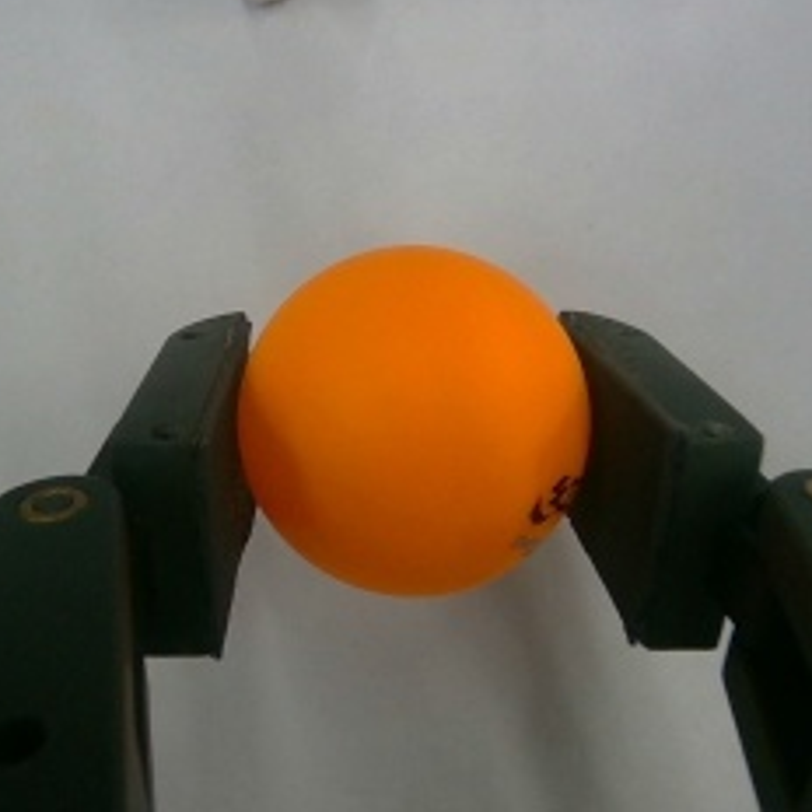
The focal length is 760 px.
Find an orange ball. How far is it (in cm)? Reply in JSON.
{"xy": [414, 390], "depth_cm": 8.4}
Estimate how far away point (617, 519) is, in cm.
8.7
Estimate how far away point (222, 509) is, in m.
0.08
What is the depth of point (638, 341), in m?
0.10
